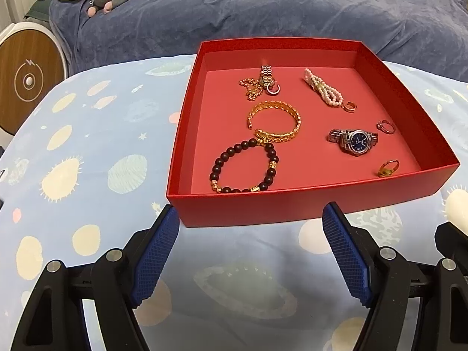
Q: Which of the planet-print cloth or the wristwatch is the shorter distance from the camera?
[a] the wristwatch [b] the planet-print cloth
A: a
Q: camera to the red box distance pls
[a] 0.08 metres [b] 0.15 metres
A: b
